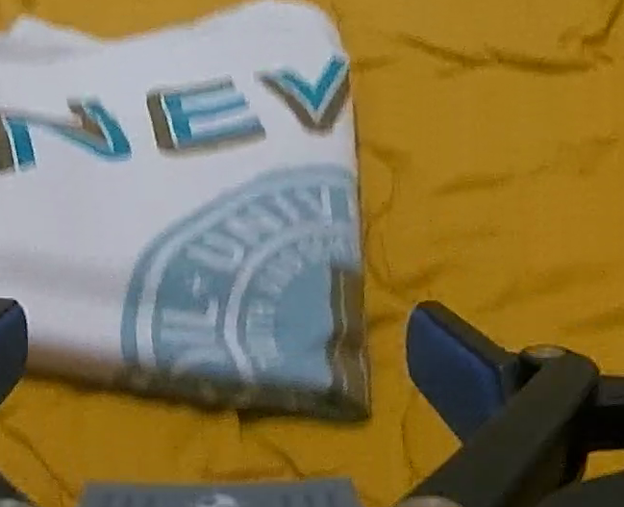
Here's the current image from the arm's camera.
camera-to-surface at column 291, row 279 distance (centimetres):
29
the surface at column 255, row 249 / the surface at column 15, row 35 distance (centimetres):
29
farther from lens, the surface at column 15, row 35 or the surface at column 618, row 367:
surface at column 15, row 35
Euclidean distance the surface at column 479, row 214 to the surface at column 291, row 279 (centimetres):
12
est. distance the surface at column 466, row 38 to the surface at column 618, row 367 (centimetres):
34
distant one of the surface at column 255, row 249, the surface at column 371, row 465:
surface at column 255, row 249
